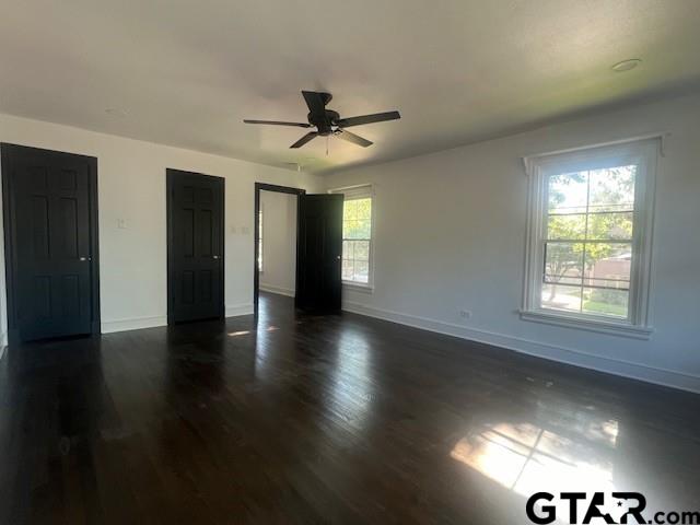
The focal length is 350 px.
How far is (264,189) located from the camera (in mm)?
6105

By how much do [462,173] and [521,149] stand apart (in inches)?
31.2

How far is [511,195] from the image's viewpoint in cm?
427

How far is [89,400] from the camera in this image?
106 inches

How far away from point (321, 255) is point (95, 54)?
172 inches

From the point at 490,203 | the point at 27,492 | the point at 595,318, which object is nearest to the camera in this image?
the point at 27,492

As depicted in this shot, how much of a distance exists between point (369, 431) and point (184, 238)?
4.13 metres

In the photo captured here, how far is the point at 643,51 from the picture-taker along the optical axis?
2393 millimetres

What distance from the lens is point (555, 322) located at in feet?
12.9

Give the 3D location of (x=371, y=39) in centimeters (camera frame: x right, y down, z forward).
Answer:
(14, -146, 231)

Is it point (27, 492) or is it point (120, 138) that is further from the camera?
point (120, 138)

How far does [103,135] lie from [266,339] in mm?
3304

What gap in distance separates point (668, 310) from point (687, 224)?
0.77 metres

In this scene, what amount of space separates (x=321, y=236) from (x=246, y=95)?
348 centimetres

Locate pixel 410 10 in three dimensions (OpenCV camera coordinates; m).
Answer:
(0.35, -1.45, 2.03)

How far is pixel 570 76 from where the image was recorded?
2760 mm

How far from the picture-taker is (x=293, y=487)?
1.79 m

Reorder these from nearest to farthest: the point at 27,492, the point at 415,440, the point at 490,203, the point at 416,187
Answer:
the point at 27,492 < the point at 415,440 < the point at 490,203 < the point at 416,187

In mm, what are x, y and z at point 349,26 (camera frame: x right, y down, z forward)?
(-3, -1457, 2180)

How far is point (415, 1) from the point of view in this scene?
195 centimetres

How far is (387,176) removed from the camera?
18.9 ft

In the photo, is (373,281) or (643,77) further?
(373,281)

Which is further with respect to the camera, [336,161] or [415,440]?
[336,161]
